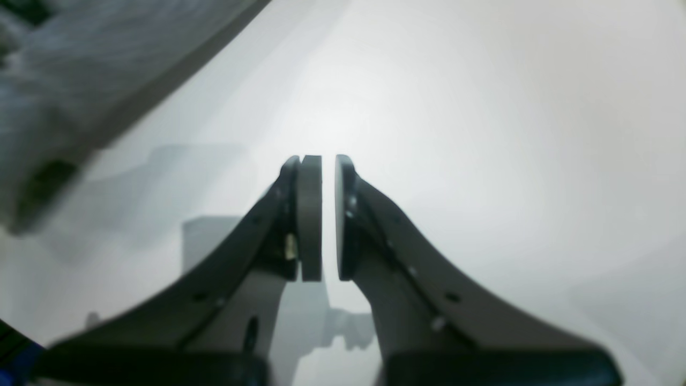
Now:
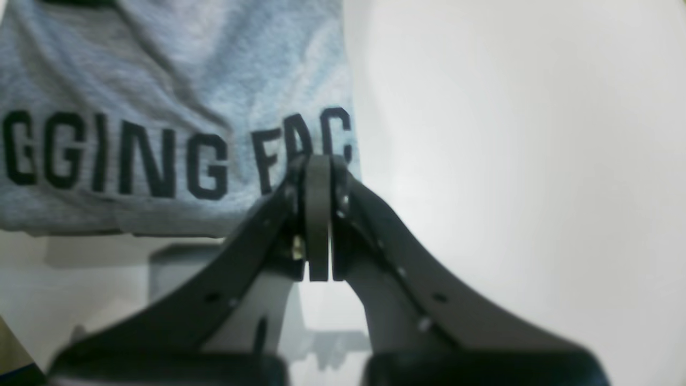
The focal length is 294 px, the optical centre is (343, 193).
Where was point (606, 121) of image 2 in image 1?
out of view
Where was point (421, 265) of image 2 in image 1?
on the gripper
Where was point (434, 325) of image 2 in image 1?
on the gripper
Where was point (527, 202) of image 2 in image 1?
out of view
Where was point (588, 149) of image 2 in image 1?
out of view
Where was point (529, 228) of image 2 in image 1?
out of view
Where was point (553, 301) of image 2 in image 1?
[432, 45]
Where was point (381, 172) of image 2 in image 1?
out of view
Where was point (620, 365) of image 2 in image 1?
[525, 108]
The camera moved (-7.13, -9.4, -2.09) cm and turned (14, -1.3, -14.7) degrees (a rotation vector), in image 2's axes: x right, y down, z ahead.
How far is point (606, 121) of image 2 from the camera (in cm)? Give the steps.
Match in image 1: out of view, so can't triangulate
Estimated depth ≈ 21.0 cm
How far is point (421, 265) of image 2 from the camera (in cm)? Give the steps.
Match in image 1: it moves with the camera, so can't triangulate
Estimated depth ≈ 6.6 cm
